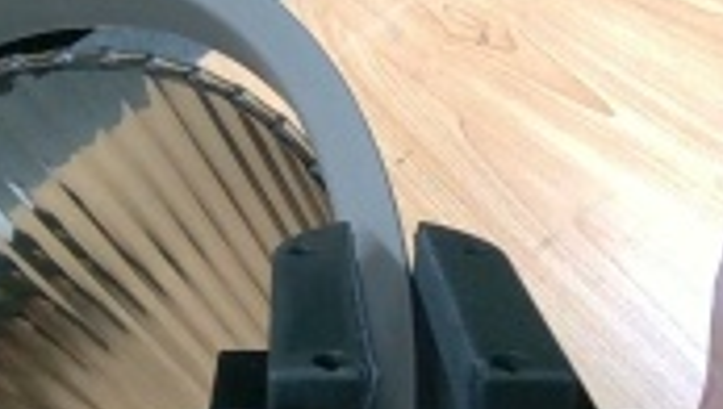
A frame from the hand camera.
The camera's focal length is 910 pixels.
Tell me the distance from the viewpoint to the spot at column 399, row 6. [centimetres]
55.6 centimetres.

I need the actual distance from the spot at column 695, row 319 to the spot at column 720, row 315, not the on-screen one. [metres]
0.172 metres.

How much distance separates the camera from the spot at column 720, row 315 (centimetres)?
21.8 centimetres.

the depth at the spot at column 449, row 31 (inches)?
20.8 inches.

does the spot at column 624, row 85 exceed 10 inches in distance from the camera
Yes.

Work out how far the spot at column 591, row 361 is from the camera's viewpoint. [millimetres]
384 millimetres.

